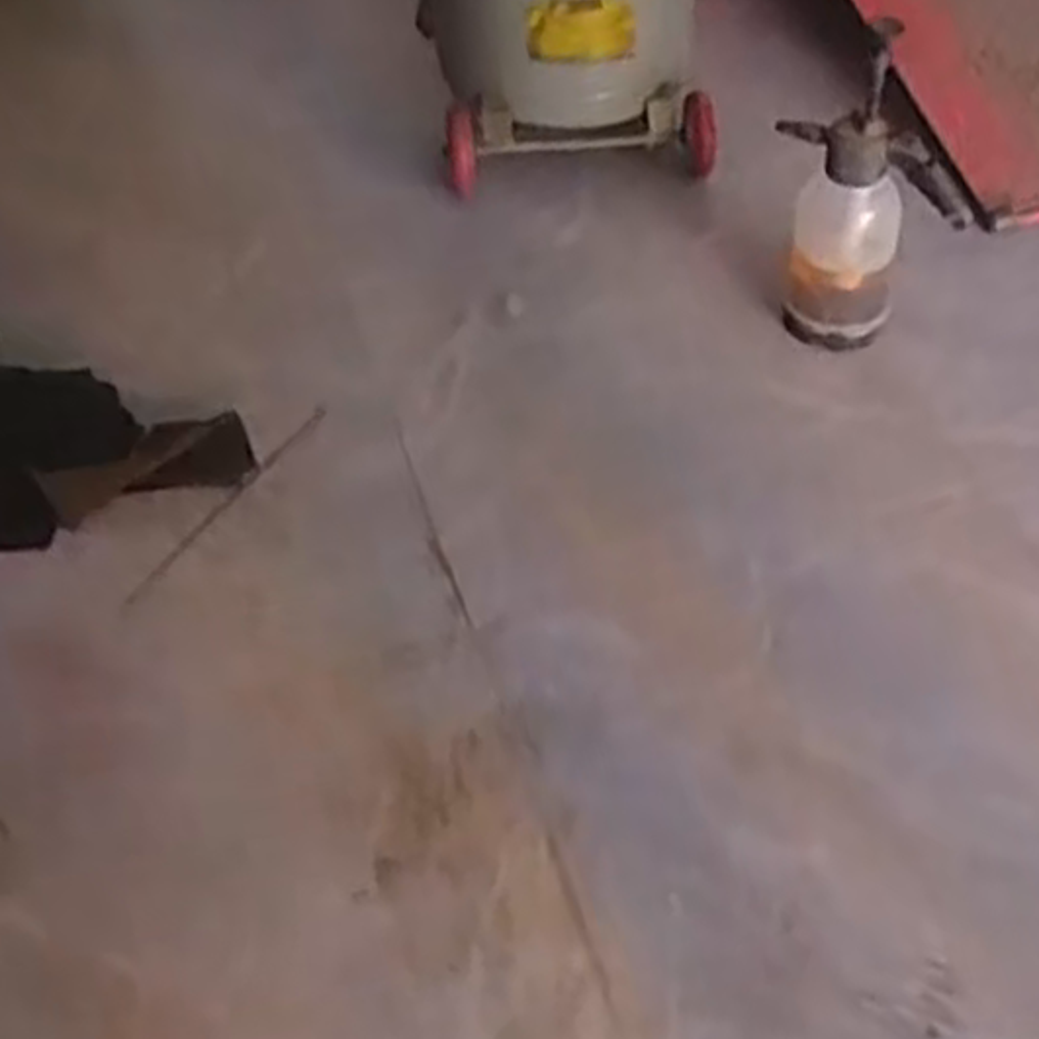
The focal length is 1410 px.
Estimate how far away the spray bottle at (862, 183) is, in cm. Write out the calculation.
Edges: (872, 23), (882, 326)
Physical size ≈ 34.8 cm
Size in pixels = √((882 - 872)² + (326 - 23)²) = 303 px
Depth = focal length × physical size / size in pixels = 1410 × 34.8 / 303 = 161.9 cm
